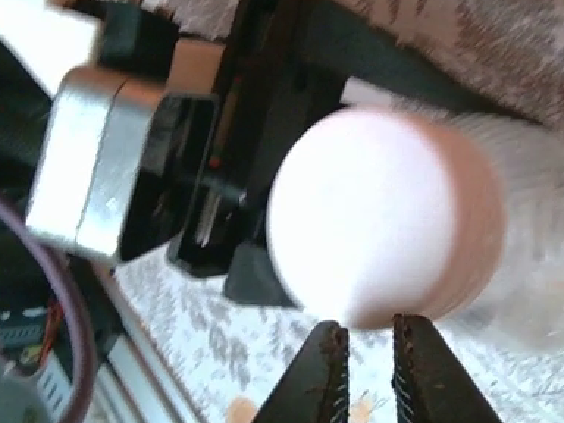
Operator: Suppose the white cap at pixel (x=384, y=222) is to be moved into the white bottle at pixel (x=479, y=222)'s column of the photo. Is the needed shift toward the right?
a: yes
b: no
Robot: a
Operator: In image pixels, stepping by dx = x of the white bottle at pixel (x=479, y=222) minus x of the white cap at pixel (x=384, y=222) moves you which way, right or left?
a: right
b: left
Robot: a
